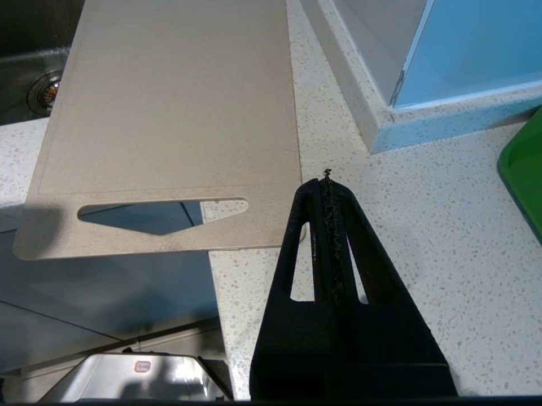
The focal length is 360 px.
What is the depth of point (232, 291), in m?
0.297
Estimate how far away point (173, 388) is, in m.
0.824
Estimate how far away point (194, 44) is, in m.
0.416
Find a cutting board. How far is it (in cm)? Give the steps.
Pixel: (173, 128)
Endpoints: (46, 130), (294, 117)
Apparent span = √((294 − 46)² + (130 − 117)²) = 248 px
Physical span ≈ 25.0 cm
Depth = focal length × physical span / apparent span = 360 × 25.0 / 248 = 36.3 cm
